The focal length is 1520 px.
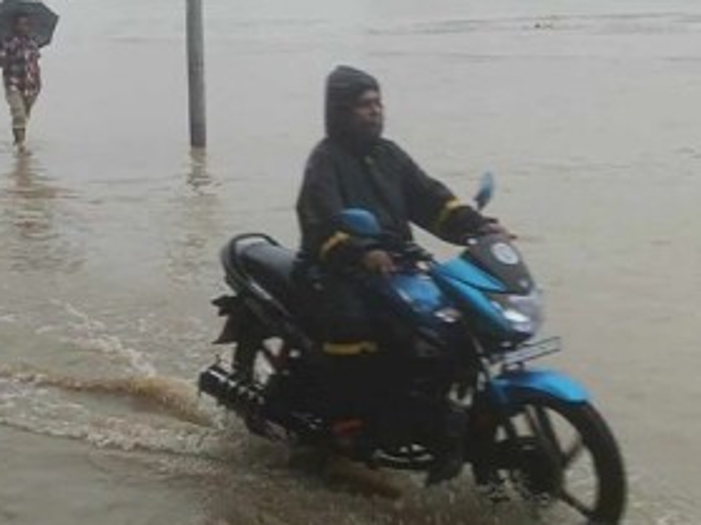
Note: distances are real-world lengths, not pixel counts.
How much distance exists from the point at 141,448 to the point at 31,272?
4193 millimetres

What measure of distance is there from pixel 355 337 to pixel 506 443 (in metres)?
0.65

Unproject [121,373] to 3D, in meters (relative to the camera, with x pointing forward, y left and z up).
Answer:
(7.60, 1.15, -0.56)

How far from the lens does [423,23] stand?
47.3 meters

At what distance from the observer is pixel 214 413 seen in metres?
6.87

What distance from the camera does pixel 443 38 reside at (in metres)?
39.8

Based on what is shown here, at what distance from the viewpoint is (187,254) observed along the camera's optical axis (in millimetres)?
11093

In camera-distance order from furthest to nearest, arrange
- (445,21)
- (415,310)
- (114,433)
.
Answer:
(445,21), (114,433), (415,310)

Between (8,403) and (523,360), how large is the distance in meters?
2.78

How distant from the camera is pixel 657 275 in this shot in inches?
405

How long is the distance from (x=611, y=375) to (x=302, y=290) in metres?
2.46

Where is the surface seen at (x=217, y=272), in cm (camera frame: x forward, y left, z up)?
(1040, 92, -7)

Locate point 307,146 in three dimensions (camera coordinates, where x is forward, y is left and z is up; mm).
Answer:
(17554, 501, 1324)

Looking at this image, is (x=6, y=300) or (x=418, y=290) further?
(x=6, y=300)

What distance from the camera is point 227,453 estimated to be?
6310 mm

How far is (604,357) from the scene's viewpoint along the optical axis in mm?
8142

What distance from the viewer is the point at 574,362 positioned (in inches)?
317

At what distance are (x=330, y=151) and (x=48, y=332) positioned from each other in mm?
3283

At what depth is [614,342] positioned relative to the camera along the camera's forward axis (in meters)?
8.46

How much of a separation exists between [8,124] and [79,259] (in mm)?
10469

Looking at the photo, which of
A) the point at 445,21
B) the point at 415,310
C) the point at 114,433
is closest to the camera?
the point at 415,310

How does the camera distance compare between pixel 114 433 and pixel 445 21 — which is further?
pixel 445 21
